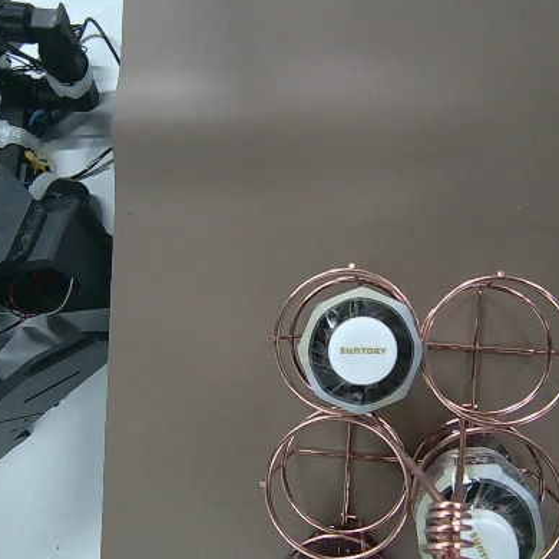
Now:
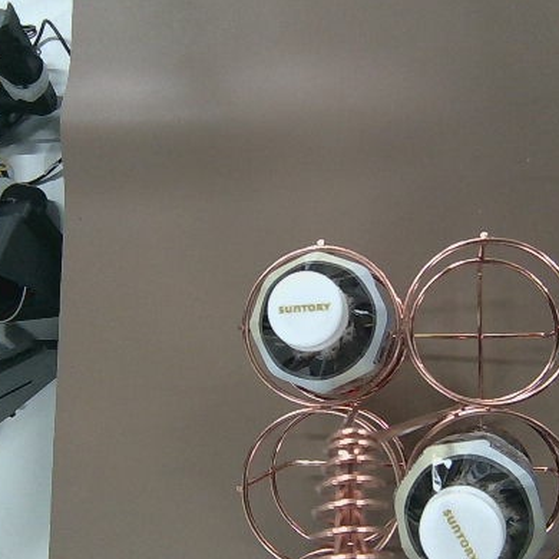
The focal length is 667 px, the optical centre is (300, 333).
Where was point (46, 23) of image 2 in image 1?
[89, 21]
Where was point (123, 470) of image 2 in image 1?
[173, 458]
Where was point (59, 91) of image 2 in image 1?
[102, 87]
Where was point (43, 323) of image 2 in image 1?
[86, 314]
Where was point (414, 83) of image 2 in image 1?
[458, 84]
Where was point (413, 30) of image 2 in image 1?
[457, 32]
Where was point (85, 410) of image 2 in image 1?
[135, 400]
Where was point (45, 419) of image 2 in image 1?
[87, 408]
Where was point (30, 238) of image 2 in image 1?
[81, 233]
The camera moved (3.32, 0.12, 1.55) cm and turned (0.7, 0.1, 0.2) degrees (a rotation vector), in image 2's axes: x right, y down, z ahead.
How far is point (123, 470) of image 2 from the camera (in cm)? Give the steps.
Match in image 1: (173, 458)
Lens distortion: small
With the camera's turn undone = (173, 458) rotated by (-0.7, -0.1, -0.2) degrees = (172, 467)
Parallax in x = 172 − 123 = 49 px
Pixels from centre = 172 − 300 = -128 px
Depth = (focal length × move right − pixels from centre × move ahead) / parallax = (667 × 3.32 − (-128) × 1.55) / 49 = (2214.44 − (-198.4)) / 49 = 2412.84 / 49 = 49.2 cm
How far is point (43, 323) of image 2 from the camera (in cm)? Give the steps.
Match in image 1: (86, 314)
Lens distortion: small
With the camera's turn undone = (86, 314) rotated by (-0.7, -0.1, -0.2) degrees = (85, 323)
Parallax in x = 85 − 43 = 42 px
Pixels from centre = 85 − 300 = -215 px
Depth = (focal length × move right − pixels from centre × move ahead) / parallax = (667 × 3.32 − (-215) × 1.55) / 42 = (2214.44 − (-333.25)) / 42 = 2547.69 / 42 = 60.7 cm
